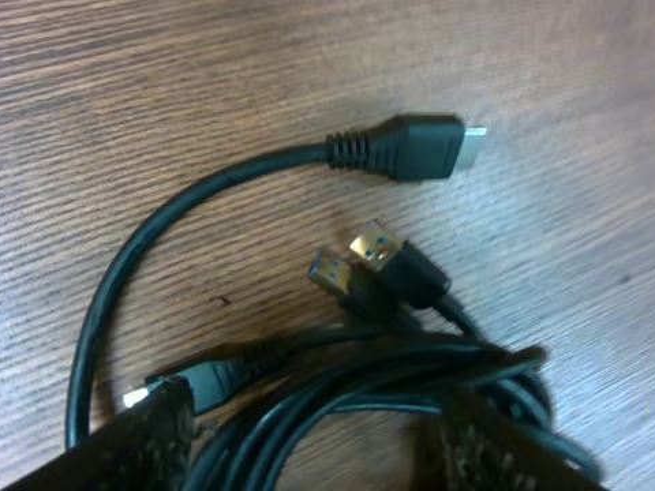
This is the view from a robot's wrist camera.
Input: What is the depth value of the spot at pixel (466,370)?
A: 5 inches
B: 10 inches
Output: A
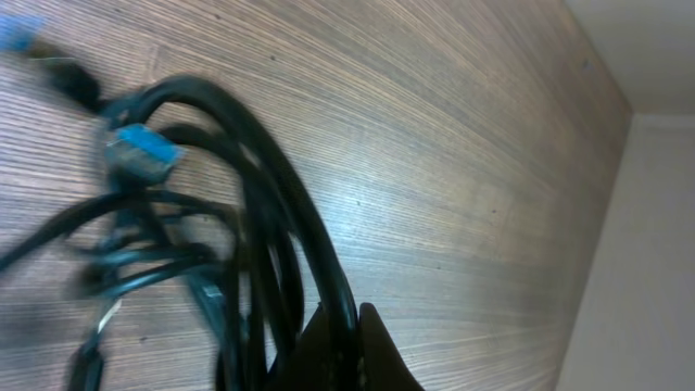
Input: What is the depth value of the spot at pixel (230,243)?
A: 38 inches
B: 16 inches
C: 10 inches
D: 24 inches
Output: C
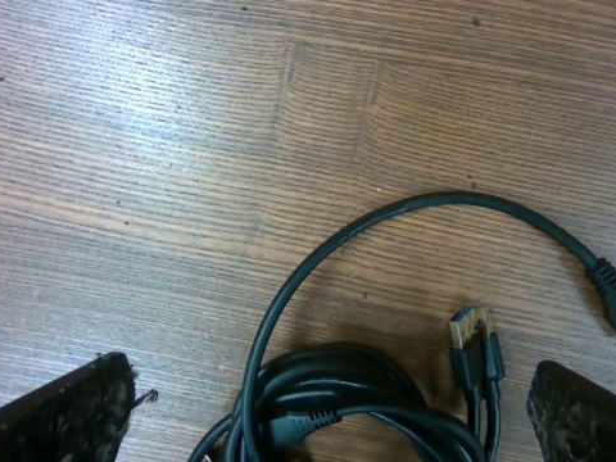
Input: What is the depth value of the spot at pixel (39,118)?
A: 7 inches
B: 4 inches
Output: A
